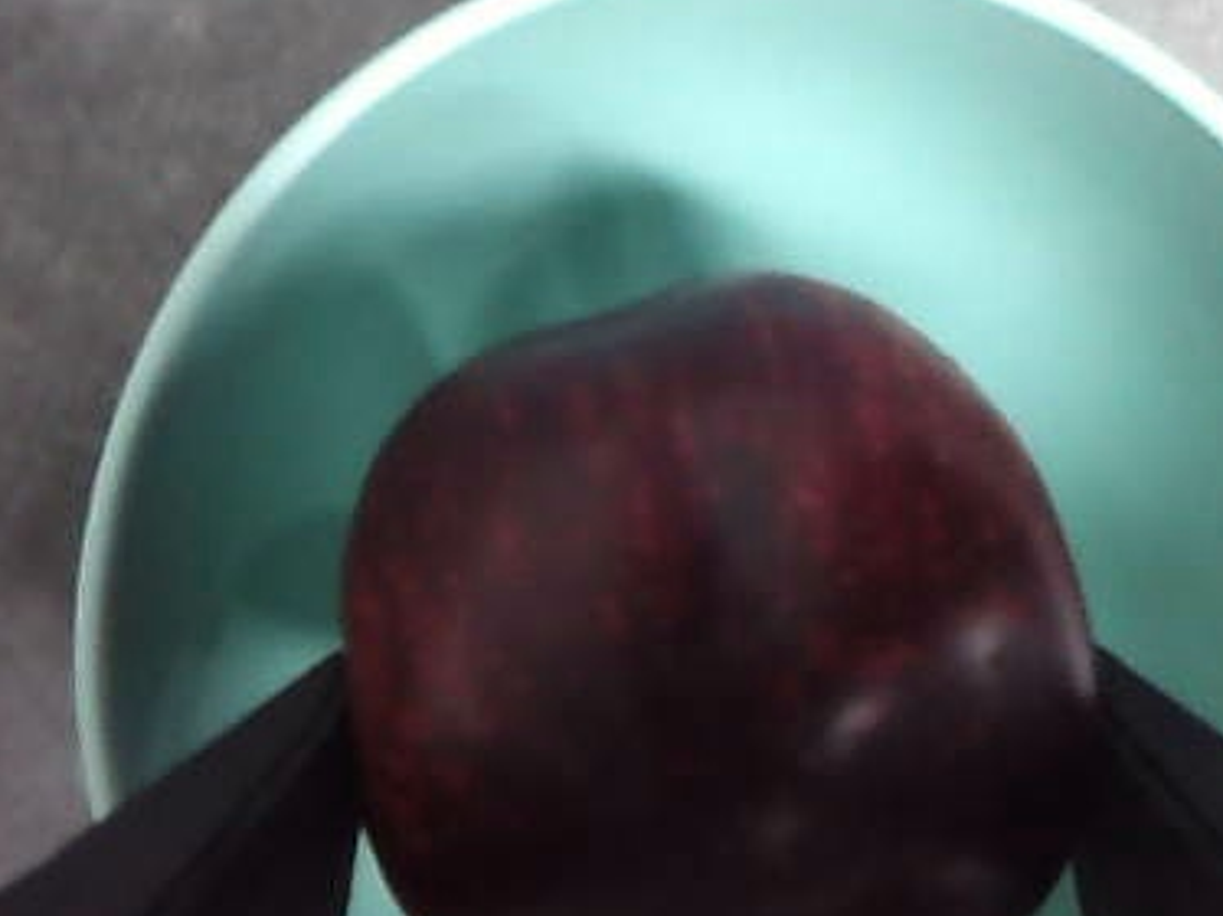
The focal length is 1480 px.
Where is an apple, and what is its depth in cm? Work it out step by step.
Position in the image: (717, 659)
Edges: (357, 741), (1078, 597)
Size in pixels = √((1078 - 357)² + (741 - 597)²) = 735 px
Physical size ≈ 5.3 cm
Depth = focal length · physical size / size in pixels = 1480 · 5.3 / 735 = 10.7 cm
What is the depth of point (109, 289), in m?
0.181
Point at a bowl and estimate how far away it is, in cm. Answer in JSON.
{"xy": [878, 116], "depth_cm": 15.5}
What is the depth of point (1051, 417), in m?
0.168
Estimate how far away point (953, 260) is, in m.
0.167
